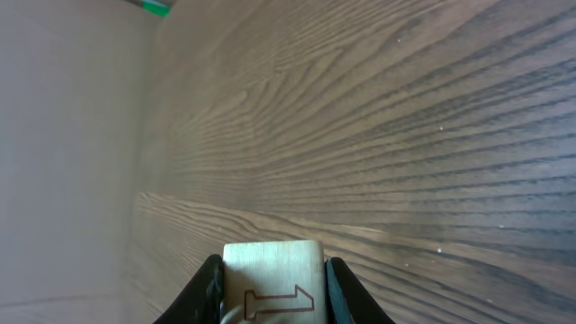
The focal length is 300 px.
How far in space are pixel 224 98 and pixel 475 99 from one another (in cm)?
27.2

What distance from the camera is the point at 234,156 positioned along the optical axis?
0.316 metres

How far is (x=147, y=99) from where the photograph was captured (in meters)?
0.683

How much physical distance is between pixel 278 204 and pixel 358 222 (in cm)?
8.1

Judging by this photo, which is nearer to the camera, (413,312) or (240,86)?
(413,312)

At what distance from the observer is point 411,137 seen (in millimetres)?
161

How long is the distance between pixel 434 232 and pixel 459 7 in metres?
0.111

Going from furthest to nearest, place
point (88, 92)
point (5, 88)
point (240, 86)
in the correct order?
1. point (88, 92)
2. point (5, 88)
3. point (240, 86)

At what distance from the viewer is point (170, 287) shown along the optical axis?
1.387ft

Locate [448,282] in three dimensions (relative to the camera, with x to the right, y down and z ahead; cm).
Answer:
(7.3, 5.5, 13.8)

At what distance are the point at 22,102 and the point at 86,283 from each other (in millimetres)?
378

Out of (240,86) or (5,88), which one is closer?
(240,86)

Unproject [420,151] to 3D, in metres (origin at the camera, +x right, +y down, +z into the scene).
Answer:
(0.068, -0.006, 0.156)

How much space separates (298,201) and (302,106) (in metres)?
0.074

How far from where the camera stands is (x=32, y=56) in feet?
1.930

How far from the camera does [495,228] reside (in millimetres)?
126

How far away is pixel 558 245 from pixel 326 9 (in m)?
0.199

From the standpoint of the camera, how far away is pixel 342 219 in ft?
0.631

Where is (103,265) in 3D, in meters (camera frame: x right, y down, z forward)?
(-0.391, 0.220, 0.637)

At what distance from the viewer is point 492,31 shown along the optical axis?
136 mm

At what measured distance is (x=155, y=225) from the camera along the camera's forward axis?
0.517m

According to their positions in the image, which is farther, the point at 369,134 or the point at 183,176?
the point at 183,176

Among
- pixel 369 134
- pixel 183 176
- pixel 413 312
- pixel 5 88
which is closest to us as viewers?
pixel 413 312
